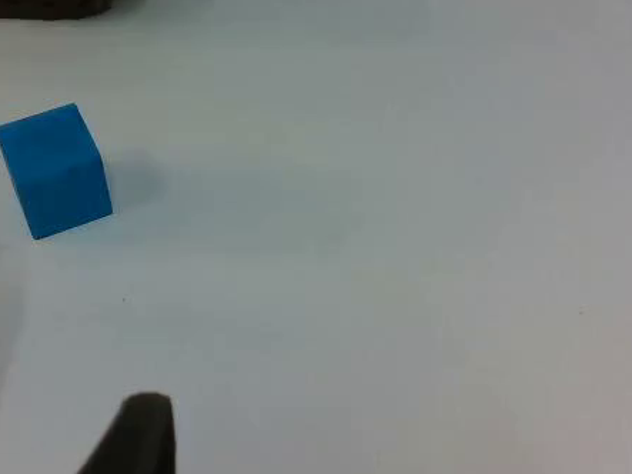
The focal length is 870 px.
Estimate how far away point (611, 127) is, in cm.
54.5
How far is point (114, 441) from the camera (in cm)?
9.9
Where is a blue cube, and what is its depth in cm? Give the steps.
Position in the image: (50, 153)
Endpoints: (37, 114), (75, 224)
Apparent size = sqrt((75 - 37)^2 + (224 - 114)^2) = 116 px
True size ≈ 6.7 cm
Distance = focal length * true size / apparent size = 870 * 6.7 / 116 = 50.2 cm
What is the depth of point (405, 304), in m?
0.47
